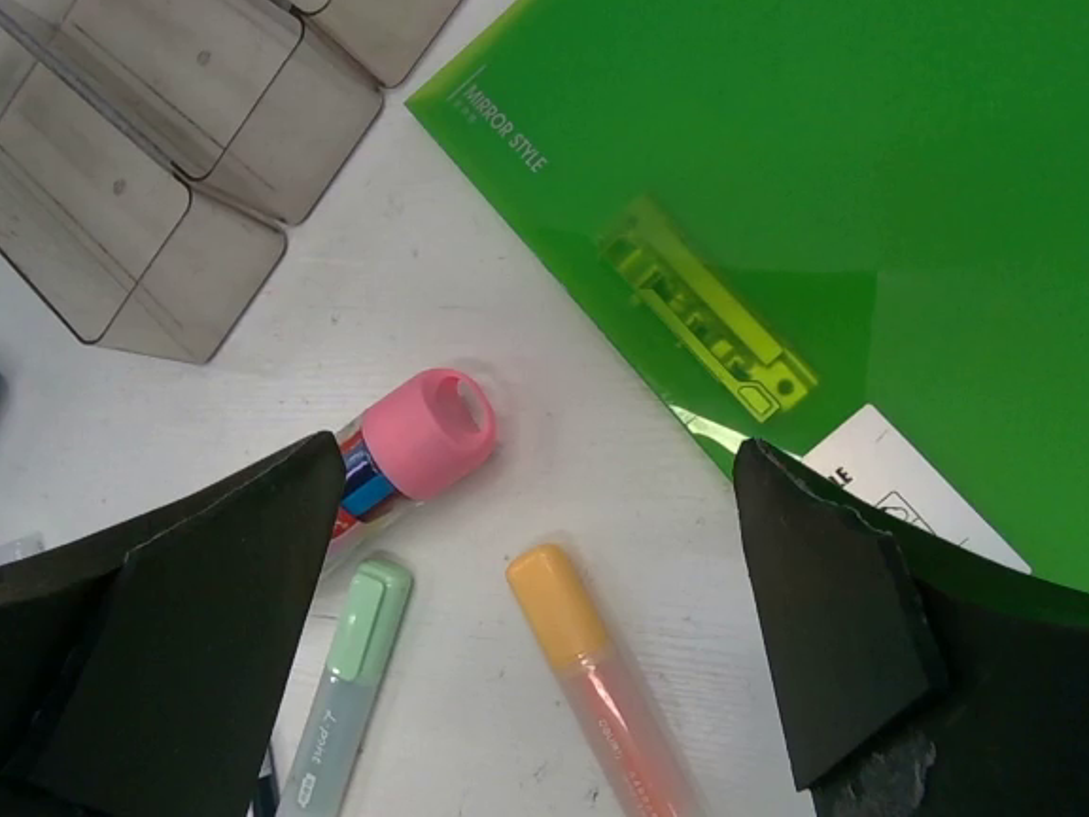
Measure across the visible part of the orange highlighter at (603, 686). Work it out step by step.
Real size: about 2.4 cm
Endpoints: (572, 703), (632, 671)
Apparent size = sqrt((632 - 572)^2 + (703 - 671)^2) = 68 px
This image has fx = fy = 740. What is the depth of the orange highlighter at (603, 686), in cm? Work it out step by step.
Distance from the camera = focal length * real size / apparent size = 740 * 2.4 / 68 = 26.1 cm
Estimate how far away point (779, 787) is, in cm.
24.5
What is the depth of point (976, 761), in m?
0.07
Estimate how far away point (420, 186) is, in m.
0.33
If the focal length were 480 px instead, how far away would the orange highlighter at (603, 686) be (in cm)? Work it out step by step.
Distance from the camera = focal length * real size / apparent size = 480 * 2.4 / 68 = 16.9 cm
